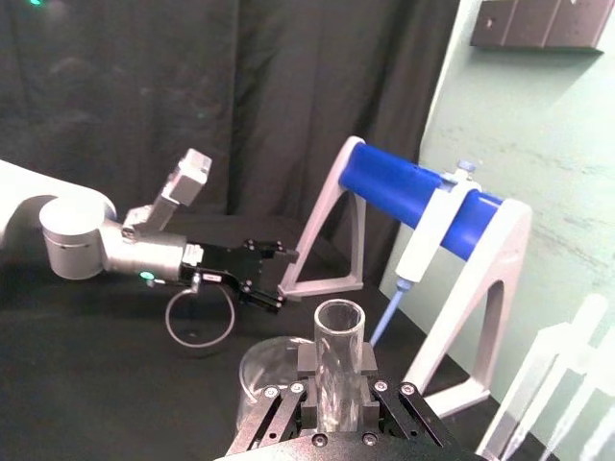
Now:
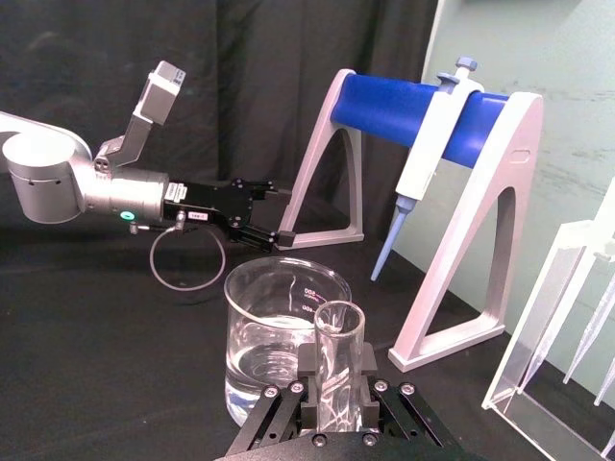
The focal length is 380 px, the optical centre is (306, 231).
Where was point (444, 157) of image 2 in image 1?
[442, 245]
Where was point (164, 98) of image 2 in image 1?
[192, 186]
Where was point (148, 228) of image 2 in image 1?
[164, 282]
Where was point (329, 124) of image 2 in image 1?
[337, 186]
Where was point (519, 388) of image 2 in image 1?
[499, 460]
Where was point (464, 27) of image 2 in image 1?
[469, 85]
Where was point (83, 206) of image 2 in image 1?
[106, 265]
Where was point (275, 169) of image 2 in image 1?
[280, 205]
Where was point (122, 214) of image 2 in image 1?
[142, 274]
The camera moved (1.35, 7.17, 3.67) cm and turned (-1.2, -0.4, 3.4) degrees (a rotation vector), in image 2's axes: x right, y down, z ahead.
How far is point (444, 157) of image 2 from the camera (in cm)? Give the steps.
Same point in image 1: (442, 245)
Lens distortion: small
With the camera's turn undone = (442, 245) rotated by (1.2, 0.4, -3.4) degrees = (445, 229)
Shift in y = 229 - 157 = 72 px
Pixels from centre = 229 - 231 = -2 px
Depth = (focal length * move down - pixels from centre * move ahead) / shift = (380 * 7.17 - (-2) * 3.67) / 72 = (2724.6 - (-7.34)) / 72 = 2731.94 / 72 = 37.9 cm
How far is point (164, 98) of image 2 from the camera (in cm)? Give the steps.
Same point in image 1: (192, 186)
Lens distortion: small
With the camera's turn undone = (192, 186) rotated by (1.2, 0.4, -3.4) degrees = (192, 185)
Shift in y = 185 - 98 = 87 px
Pixels from centre = 185 - 231 = -46 px
Depth = (focal length * move down - pixels from centre * move ahead) / shift = (380 * 7.17 - (-46) * 3.67) / 87 = (2724.6 - (-168.82)) / 87 = 2893.42 / 87 = 33.3 cm
